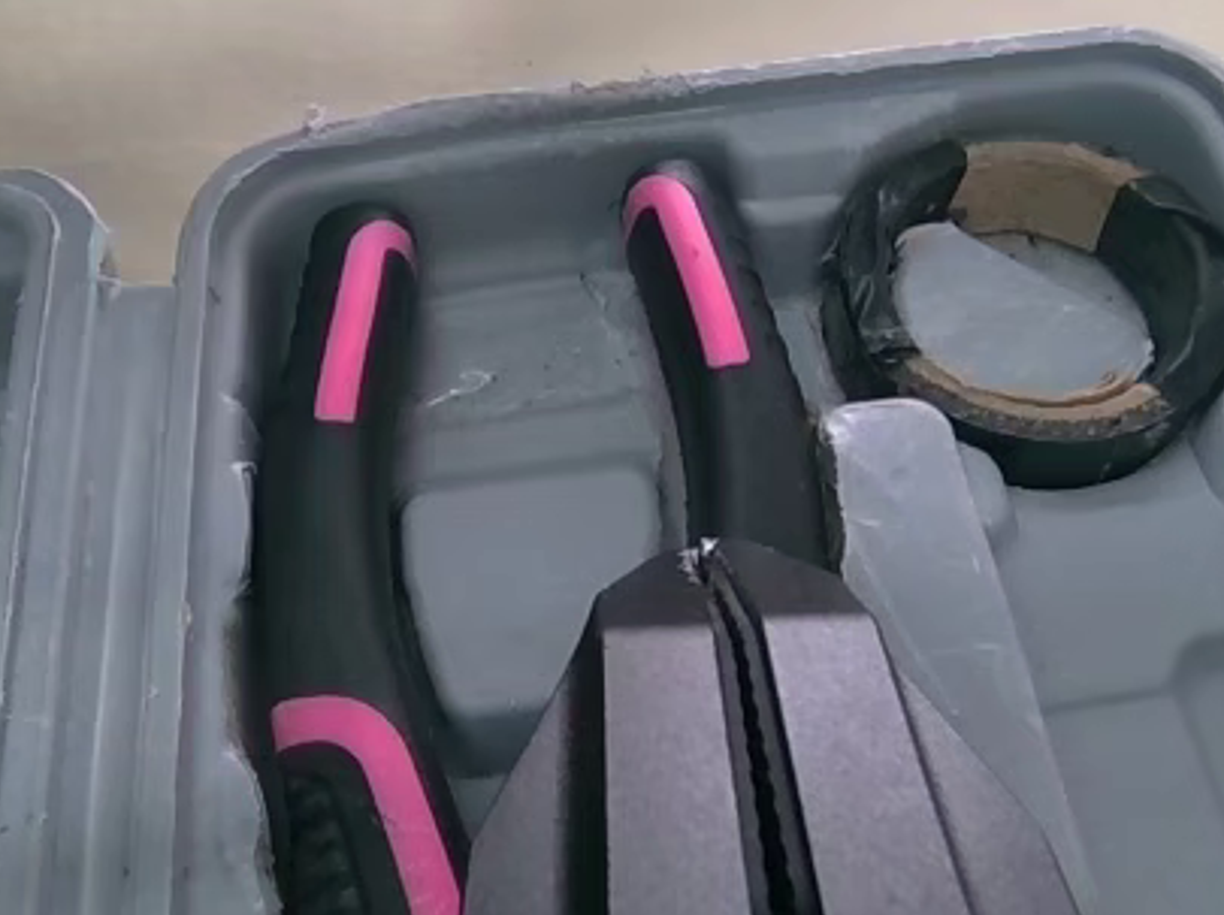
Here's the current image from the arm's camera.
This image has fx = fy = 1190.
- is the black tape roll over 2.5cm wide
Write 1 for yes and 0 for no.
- 1
